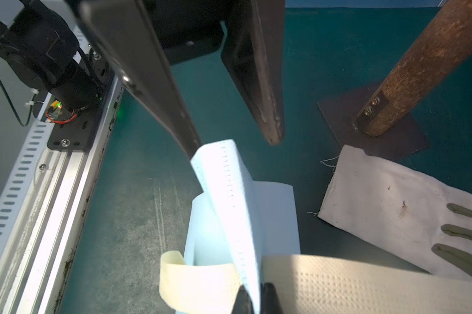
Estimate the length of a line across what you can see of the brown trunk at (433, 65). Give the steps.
True span ~ 5.3 cm
Endpoints: (413, 43), (444, 77)
Span in pixels = sqrt((444 - 413)**2 + (77 - 43)**2) = 46 px
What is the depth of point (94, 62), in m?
0.41
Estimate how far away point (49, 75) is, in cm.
30.2
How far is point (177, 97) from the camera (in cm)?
10.1
